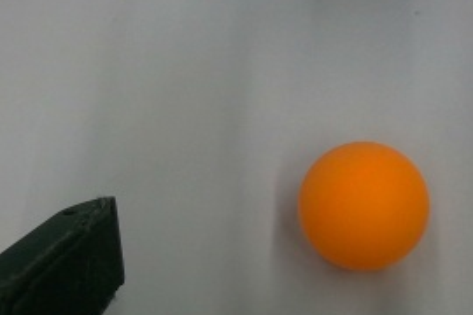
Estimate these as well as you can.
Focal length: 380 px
### What would you say the width of the orange ball is?
Approximately 3.8 centimetres.

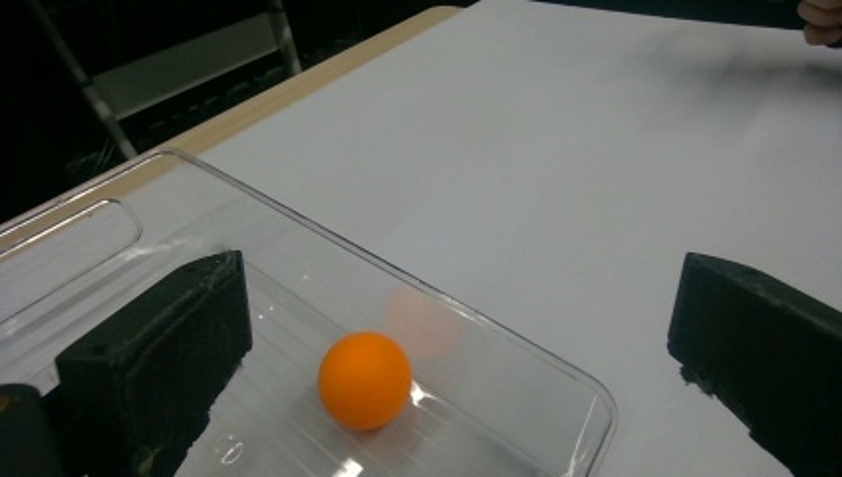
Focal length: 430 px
### What would you say the width of the small orange ball is?
Approximately 3.8 centimetres.

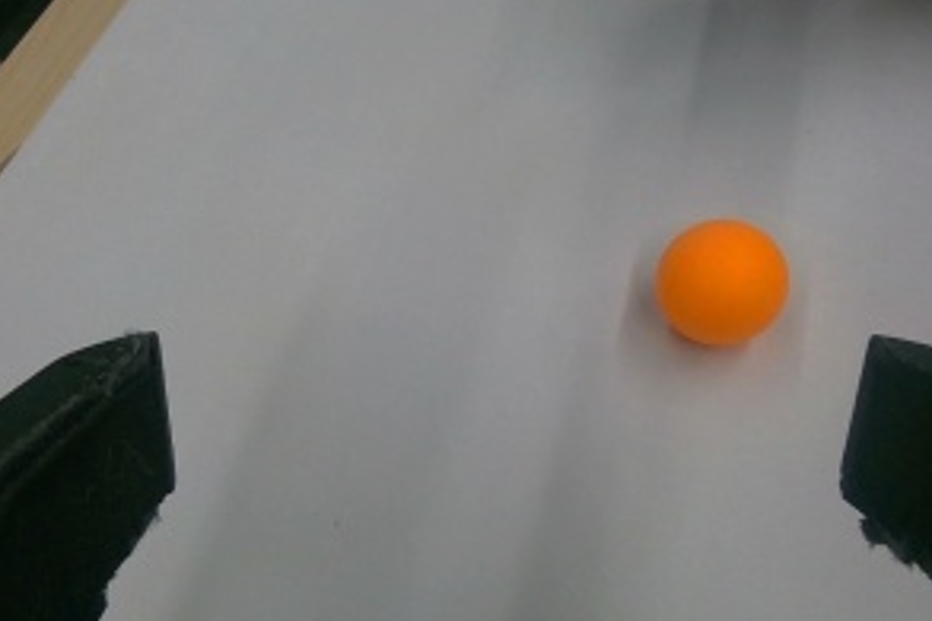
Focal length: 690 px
### What would you say the width of the orange ping-pong ball is?
Approximately 3.8 centimetres.

